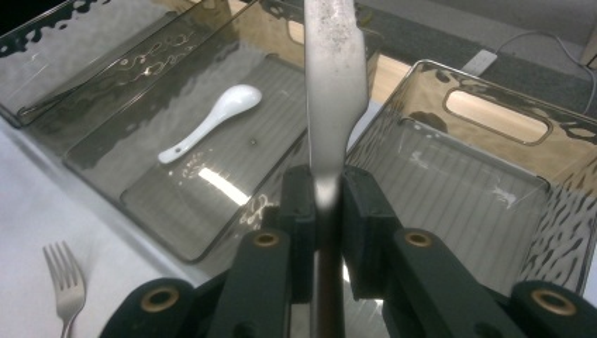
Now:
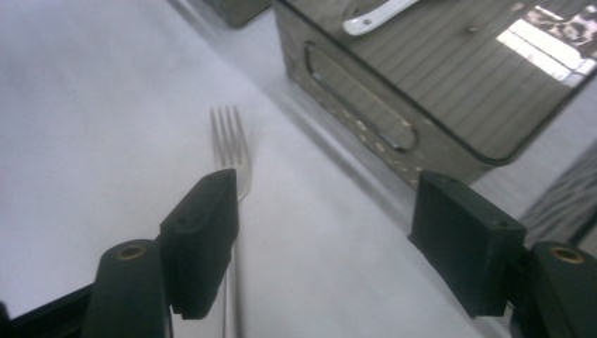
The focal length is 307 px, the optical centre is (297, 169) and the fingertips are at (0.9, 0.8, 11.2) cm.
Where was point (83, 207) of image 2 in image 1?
out of view
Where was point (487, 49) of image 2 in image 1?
[265, 155]
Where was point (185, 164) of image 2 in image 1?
[28, 296]
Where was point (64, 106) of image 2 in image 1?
out of view
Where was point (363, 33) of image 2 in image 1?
[174, 159]
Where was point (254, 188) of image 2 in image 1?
[88, 303]
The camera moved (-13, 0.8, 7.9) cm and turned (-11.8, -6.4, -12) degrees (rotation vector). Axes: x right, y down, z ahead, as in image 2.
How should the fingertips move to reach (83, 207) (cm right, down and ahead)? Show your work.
Same point in image 1: out of view, so can't triangulate
Depth by eye ≈ 21.4 cm
Right of the camera ≈ -15.1 cm
Down from the camera ≈ 2.7 cm
From the fingertips = (right, down, depth) - fingertips = (-15.1, 2.7, 21.4) - (0.9, 0.8, 11.2) = (-16.0, 1.9, 10.2) cm
Between the fingers? no
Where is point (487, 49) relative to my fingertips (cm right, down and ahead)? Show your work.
Same point in image 1: (265, 155)
Lens distortion: small
With the camera's turn undone = (265, 155) rotated by (11.8, 6.4, 12) degrees = (309, 88)
Parallax in x = 309 - 487 = -178 px
Pixels from centre = 309 - 297 = 12 px
Depth = (focal length · move right - pixels from centre · move ahead) / parallax = (307 · (-13) - 12 · 7.9) / (-178) = (-3991 - 94.8) / (-178) = -4085.8 / (-178) = 23.0 cm
Right of the camera ≈ 14.5 cm
Down from the camera ≈ -9.1 cm
From the fingertips = (right, down, depth) - fingertips = (14.5, -9.1, 23.0) - (0.9, 0.8, 11.2) = (13.6, -9.9, 11.8) cm
Between the fingers? no
